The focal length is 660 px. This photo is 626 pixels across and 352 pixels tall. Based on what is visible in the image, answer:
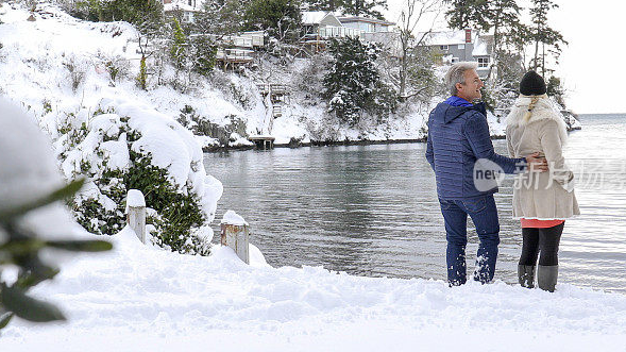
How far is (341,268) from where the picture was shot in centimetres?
921

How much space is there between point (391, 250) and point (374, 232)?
64.2 inches

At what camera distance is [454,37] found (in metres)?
65.3

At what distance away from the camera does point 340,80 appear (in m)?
42.3

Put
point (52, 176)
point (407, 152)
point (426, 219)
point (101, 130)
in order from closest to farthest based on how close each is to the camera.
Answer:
1. point (52, 176)
2. point (101, 130)
3. point (426, 219)
4. point (407, 152)

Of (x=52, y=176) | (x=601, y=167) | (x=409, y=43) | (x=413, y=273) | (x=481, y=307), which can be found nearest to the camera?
(x=52, y=176)

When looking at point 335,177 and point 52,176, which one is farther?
point 335,177

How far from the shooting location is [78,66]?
3274 cm

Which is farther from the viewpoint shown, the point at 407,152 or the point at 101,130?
the point at 407,152

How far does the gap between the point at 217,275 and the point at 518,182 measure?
2.28 metres

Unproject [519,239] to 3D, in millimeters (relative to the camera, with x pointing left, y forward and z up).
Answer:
(-3444, 11229, -1067)

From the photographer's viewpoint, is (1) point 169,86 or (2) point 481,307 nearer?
(2) point 481,307

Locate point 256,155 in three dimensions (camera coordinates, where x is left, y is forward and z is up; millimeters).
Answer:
(2644, 30880, 945)

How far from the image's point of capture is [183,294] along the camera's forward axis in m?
4.36

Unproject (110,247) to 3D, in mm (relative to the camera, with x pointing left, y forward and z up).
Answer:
(148, 477, -52)

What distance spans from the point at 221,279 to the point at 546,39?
182ft

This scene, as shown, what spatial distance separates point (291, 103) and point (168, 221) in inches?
1451

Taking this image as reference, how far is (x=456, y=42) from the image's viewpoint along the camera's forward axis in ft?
214

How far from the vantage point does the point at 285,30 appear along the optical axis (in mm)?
45467

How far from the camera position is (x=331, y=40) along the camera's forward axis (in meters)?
45.1

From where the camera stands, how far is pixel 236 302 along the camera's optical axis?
13.1 ft

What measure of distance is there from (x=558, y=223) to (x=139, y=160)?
3881mm

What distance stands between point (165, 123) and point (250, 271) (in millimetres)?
2263
